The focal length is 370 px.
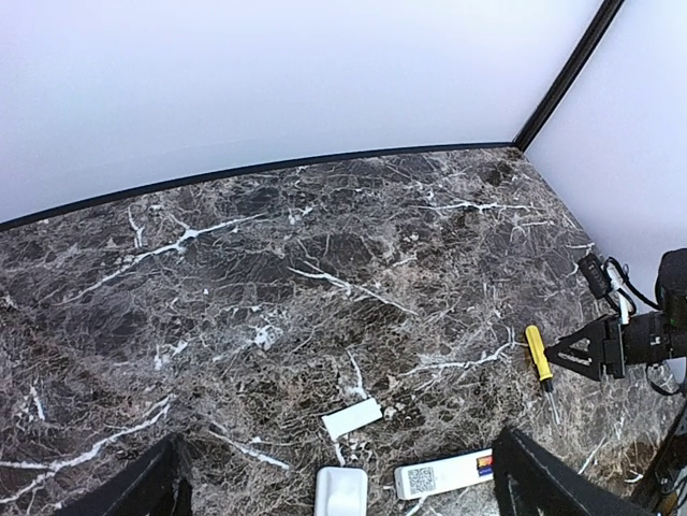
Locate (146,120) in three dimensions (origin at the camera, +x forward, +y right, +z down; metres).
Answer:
(0.401, -0.236, -0.174)

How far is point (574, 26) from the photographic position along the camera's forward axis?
0.548 meters

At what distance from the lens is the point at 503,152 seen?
75.3 cm

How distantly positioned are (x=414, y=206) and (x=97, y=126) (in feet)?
1.537

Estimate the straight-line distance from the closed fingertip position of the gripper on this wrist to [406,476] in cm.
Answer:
28.3

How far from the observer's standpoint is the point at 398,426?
36.5 cm

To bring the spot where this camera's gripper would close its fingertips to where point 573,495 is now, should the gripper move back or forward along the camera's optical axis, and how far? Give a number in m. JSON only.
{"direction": "back", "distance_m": 0.039}

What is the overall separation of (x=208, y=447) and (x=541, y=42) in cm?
84.7

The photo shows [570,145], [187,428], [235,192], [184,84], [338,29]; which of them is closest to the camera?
[187,428]

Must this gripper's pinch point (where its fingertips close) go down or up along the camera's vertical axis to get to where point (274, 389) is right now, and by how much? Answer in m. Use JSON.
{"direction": "down", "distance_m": 0.079}

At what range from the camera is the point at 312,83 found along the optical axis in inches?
18.63

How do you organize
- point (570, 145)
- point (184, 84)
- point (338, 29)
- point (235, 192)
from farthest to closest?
point (570, 145) → point (235, 192) → point (338, 29) → point (184, 84)

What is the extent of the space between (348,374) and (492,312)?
0.233 m

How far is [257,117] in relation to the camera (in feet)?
1.581

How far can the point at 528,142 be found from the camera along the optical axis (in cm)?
82.1

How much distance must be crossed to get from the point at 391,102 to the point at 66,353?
0.581 meters

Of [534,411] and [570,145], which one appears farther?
[570,145]

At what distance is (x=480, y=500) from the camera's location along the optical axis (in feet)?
1.085

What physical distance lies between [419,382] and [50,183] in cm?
53.8

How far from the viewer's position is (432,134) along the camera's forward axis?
2.245ft

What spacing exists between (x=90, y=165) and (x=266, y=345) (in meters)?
0.333

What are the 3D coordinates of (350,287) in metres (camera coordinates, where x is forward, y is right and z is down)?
(0.452, 0.020, 0.034)

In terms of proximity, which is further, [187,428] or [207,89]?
[207,89]

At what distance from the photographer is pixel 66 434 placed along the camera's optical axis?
0.269 meters

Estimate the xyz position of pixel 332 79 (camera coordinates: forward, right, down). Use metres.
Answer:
(0.480, -0.003, -0.255)

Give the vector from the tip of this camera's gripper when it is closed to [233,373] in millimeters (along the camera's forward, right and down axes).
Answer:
(265, -106, 63)
